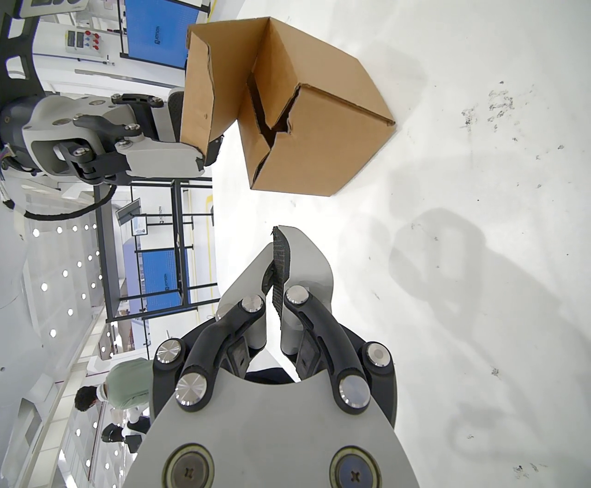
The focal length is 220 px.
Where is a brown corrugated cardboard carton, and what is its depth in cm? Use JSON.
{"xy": [312, 116], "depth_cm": 12.6}
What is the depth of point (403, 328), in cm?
15.7
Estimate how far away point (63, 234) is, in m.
4.460
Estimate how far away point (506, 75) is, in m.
0.096
